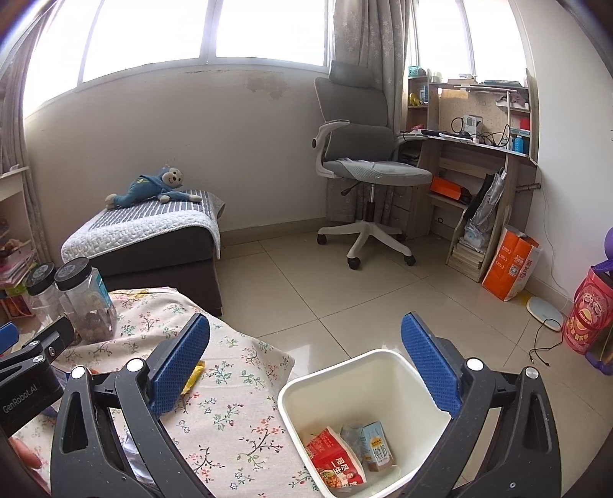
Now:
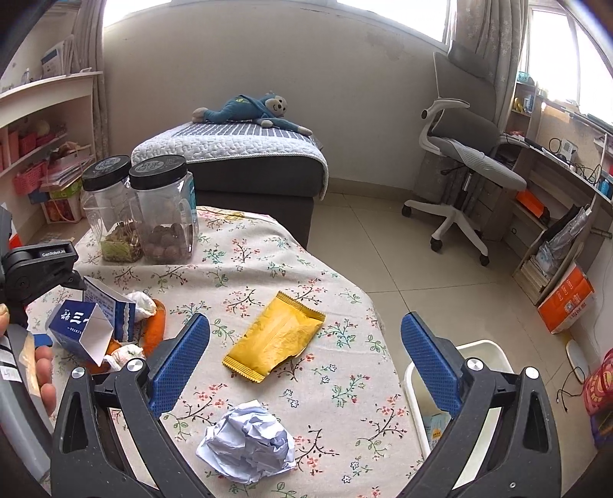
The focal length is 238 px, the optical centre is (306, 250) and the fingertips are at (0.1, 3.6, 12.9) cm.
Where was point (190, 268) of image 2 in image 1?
[111, 342]
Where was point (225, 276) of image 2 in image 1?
[135, 344]
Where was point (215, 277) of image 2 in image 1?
[129, 346]
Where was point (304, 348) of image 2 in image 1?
[191, 388]
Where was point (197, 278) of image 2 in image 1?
[117, 349]
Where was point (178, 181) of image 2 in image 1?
[87, 278]
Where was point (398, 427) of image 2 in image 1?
[274, 443]
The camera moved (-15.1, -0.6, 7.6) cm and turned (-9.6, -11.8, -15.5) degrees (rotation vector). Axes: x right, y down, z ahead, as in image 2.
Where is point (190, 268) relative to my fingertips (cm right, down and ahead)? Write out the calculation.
Match in image 1: (111, 342)
Lens distortion: too large to triangulate
Depth ~ 32.2 cm
Right of the camera ~ -17.3 cm
Down from the camera ~ 2.7 cm
Offset = (right, down, depth) - fingertips = (-17.3, 2.7, 32.2) - (0.1, 3.6, 12.9) = (-17.4, -0.9, 19.3) cm
Between the fingers? no
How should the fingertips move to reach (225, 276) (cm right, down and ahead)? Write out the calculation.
Match in image 1: (135, 344)
Lens distortion: too large to triangulate
Depth ~ 33.4 cm
Right of the camera ~ -11.9 cm
Down from the camera ~ 3.8 cm
Offset = (right, down, depth) - fingertips = (-11.9, 3.8, 33.4) - (0.1, 3.6, 12.9) = (-12.0, 0.2, 20.5) cm
Between the fingers? no
